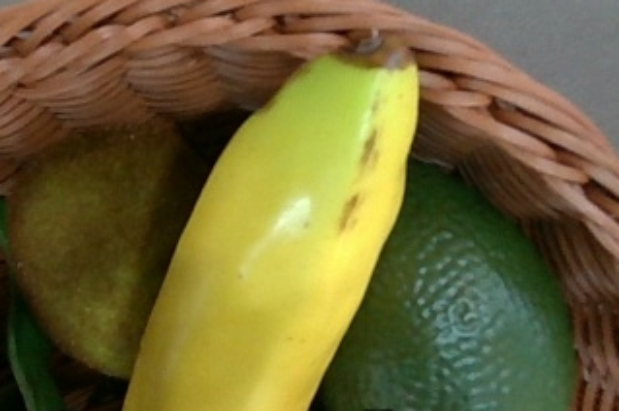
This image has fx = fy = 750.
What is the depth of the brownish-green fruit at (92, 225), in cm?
18.7
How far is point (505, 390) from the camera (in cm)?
16.3
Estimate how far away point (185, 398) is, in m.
0.153
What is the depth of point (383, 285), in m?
0.164
